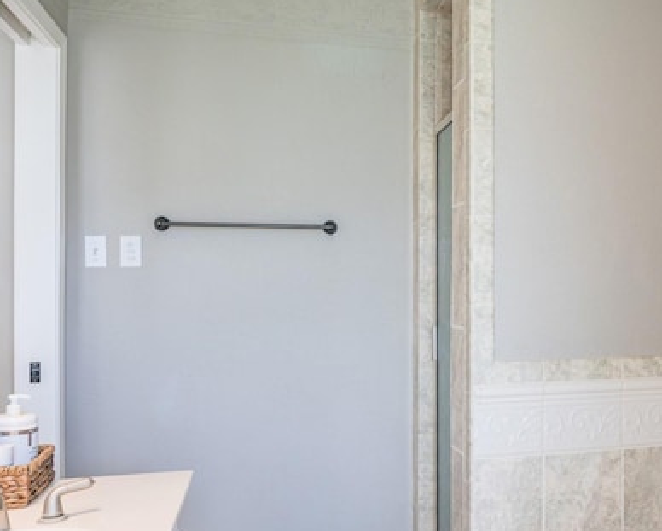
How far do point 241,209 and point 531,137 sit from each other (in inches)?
45.7

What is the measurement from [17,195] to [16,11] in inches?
24.1

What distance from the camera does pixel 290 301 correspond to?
250 centimetres

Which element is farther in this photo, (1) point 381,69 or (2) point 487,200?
(1) point 381,69

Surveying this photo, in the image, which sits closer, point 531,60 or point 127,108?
point 531,60

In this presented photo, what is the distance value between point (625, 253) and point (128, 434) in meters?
1.86

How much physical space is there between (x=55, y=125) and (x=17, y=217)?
13.3 inches

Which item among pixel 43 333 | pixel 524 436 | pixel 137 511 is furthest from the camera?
pixel 43 333

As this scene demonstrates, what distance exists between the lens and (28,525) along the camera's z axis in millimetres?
1336

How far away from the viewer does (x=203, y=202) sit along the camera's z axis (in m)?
2.46

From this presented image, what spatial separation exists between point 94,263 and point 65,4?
0.93 m

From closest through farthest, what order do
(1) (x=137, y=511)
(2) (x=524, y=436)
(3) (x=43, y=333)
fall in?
(1) (x=137, y=511) → (2) (x=524, y=436) → (3) (x=43, y=333)

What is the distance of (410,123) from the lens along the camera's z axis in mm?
2563

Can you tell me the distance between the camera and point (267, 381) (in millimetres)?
2474

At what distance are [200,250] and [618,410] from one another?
5.20 ft

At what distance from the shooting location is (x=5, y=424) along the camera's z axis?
58.9 inches

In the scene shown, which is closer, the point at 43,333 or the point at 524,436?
the point at 524,436

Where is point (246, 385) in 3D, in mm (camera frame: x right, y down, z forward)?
(-315, 459, 2464)

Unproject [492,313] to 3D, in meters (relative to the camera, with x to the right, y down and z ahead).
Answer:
(0.47, 0.14, 1.79)

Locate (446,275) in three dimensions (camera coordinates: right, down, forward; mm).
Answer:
(424, 37, 2255)

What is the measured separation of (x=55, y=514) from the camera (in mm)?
1359

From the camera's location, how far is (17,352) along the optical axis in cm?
228

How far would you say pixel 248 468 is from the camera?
96.8 inches
